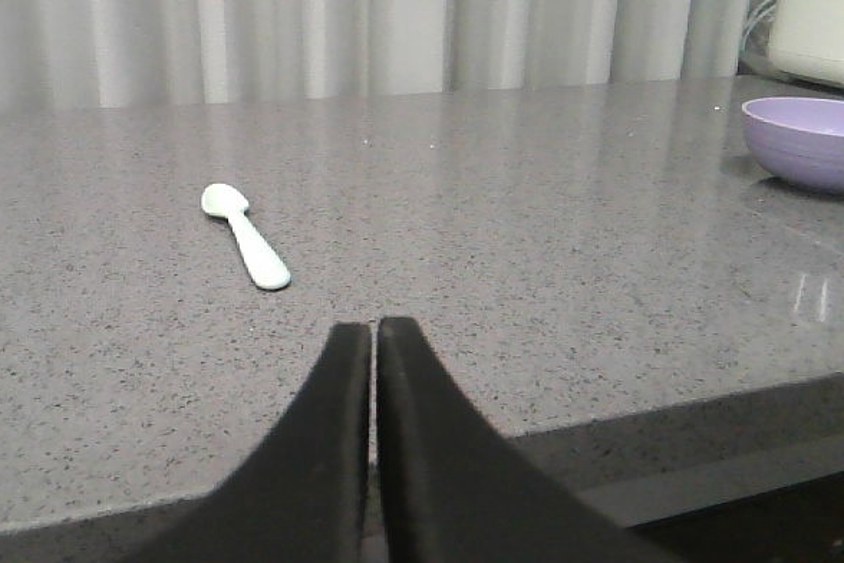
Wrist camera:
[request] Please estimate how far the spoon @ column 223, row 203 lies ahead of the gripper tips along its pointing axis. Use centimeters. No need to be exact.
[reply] 37 cm
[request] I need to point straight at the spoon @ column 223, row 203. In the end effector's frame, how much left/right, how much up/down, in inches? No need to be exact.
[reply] left 4 in and down 5 in
